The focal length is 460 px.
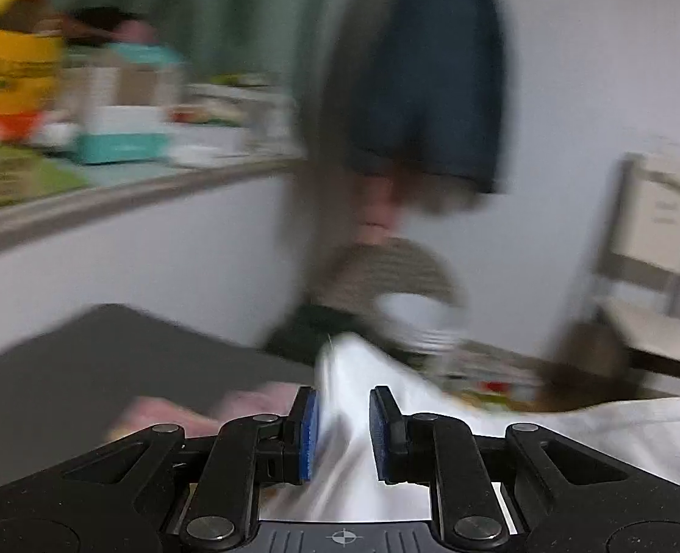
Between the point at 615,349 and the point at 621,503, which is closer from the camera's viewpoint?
the point at 621,503

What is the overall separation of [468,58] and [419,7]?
0.220 m

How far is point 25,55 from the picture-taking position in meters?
0.550

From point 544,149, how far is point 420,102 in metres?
0.631

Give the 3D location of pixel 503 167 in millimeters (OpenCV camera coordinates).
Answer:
(504, -339, 1333)

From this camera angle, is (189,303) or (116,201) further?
(189,303)

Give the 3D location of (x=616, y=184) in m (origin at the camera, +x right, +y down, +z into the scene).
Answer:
(0.945, -0.323, 1.352)

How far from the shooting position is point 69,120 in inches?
22.14

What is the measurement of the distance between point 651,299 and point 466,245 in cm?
74.4

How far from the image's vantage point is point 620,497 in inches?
2.44

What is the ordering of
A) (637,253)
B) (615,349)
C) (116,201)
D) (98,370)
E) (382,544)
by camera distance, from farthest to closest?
(637,253) → (615,349) → (116,201) → (98,370) → (382,544)

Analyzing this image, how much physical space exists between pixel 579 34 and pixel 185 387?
154.7cm

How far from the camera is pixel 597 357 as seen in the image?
1.511 meters

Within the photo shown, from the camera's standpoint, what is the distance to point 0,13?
502 millimetres

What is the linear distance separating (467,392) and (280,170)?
0.825m

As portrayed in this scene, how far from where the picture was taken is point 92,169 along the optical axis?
56.6 centimetres

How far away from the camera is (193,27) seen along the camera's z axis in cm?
99.3

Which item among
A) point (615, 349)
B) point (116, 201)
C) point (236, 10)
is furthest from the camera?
point (615, 349)

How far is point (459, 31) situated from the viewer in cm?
102.0

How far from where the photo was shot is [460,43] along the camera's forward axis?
103.5 cm

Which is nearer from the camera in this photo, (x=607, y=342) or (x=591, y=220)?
(x=607, y=342)

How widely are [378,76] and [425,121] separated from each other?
15.5 cm

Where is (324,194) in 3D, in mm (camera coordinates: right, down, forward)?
(-51, -272, 1512)
